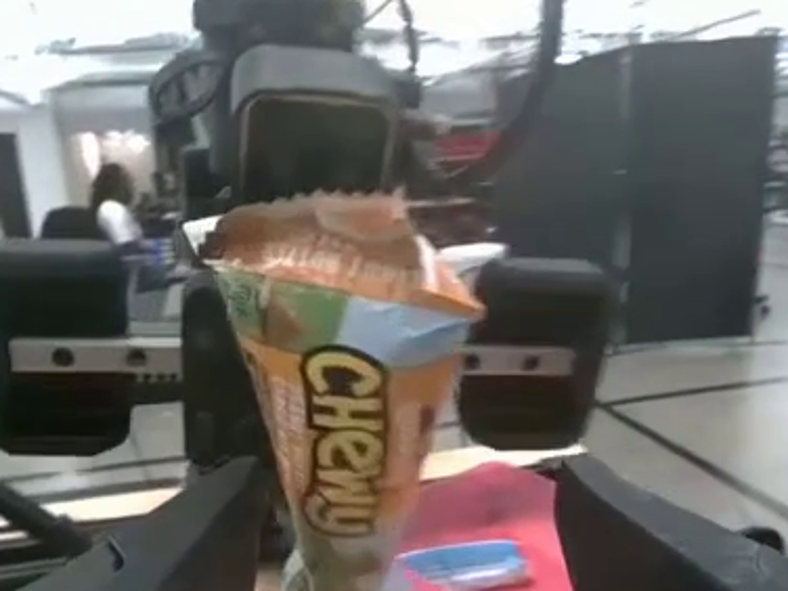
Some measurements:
> How far off is the wrapper from whoever took this picture?
[A] 15 cm
[B] 9 cm
B
> How big is the sideways gap from the hand to the wrapper, and which way? Use cm. No need to be exact.
left 1 cm
